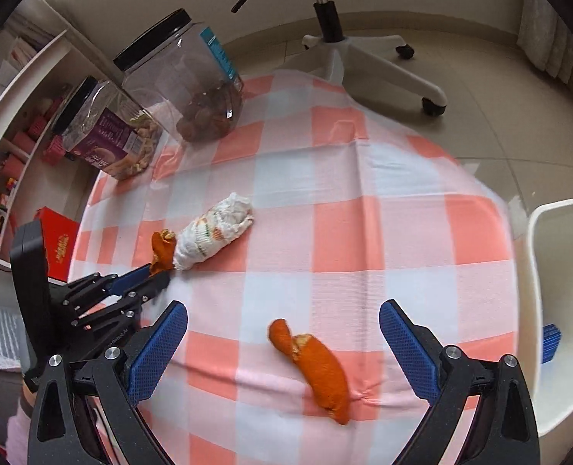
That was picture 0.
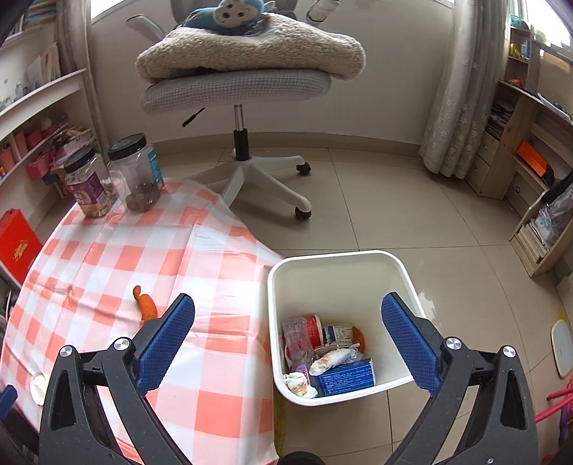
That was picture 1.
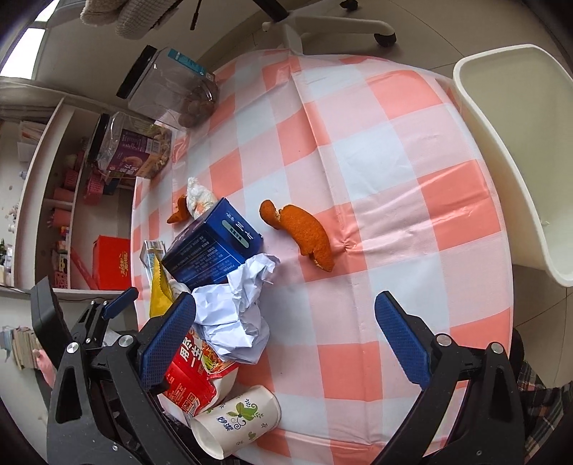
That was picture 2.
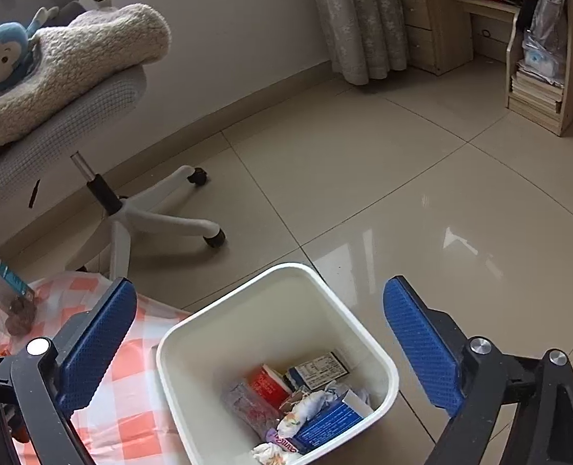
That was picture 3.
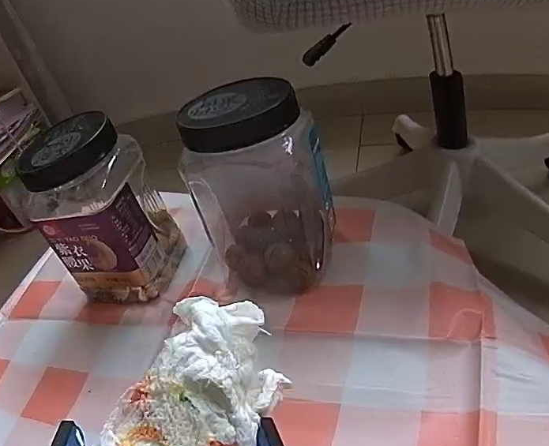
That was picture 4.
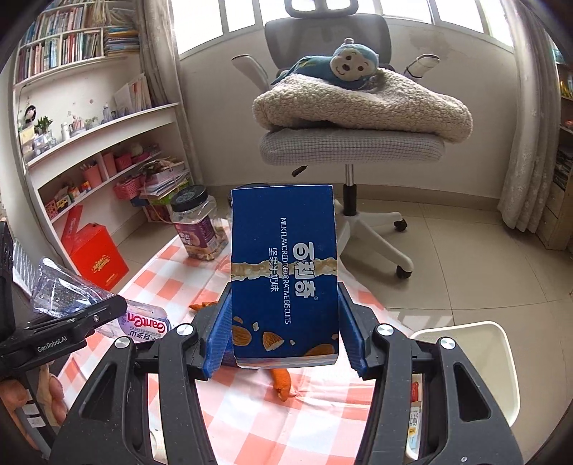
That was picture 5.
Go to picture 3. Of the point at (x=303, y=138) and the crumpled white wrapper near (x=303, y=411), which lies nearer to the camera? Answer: the crumpled white wrapper near (x=303, y=411)
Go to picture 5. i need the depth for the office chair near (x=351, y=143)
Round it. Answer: about 16 inches
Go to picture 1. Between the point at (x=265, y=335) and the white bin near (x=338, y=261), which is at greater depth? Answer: the white bin near (x=338, y=261)
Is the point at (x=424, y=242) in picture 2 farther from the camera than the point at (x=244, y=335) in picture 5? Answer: yes
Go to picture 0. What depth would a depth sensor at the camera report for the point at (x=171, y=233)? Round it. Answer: about 8 inches
